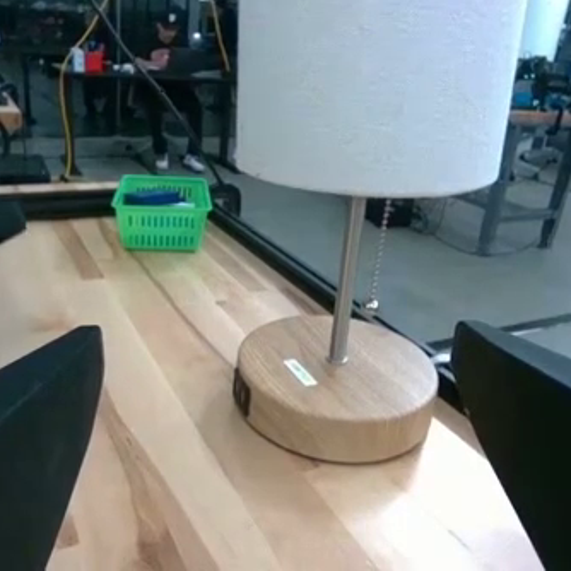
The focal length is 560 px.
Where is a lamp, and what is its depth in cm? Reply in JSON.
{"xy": [382, 38], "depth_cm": 25.1}
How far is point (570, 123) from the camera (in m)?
3.050
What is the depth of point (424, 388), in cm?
36.4
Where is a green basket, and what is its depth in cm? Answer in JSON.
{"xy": [161, 228], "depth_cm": 64.2}
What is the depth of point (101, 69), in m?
4.191
